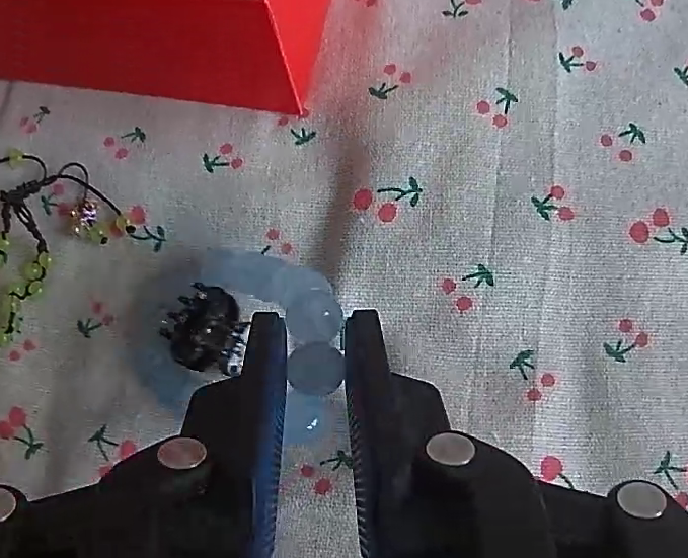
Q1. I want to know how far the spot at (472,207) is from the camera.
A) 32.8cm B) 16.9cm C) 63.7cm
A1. B

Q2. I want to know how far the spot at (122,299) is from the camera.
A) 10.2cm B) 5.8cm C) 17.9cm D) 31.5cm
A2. C

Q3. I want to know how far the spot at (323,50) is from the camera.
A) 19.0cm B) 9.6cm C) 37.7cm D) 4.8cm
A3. A

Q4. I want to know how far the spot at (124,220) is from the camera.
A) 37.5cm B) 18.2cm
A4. B

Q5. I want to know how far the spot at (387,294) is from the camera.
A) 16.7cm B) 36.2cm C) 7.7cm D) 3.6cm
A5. A

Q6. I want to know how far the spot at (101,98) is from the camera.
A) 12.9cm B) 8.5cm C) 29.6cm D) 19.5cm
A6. D

